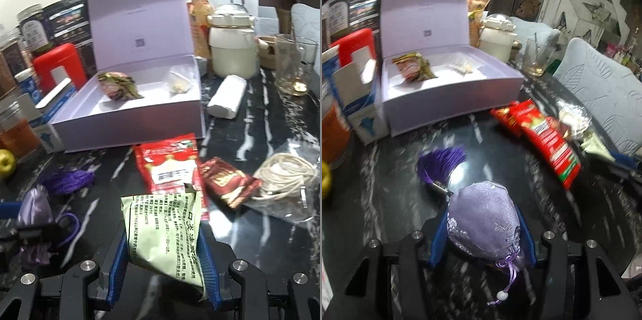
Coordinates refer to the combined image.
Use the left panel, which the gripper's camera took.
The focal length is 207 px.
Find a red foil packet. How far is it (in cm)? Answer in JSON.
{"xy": [168, 167], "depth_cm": 20.5}
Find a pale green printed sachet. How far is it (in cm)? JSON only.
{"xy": [165, 237], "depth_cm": 10.8}
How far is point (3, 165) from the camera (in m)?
0.28
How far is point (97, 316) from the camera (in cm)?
13.8
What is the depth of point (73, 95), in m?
0.34
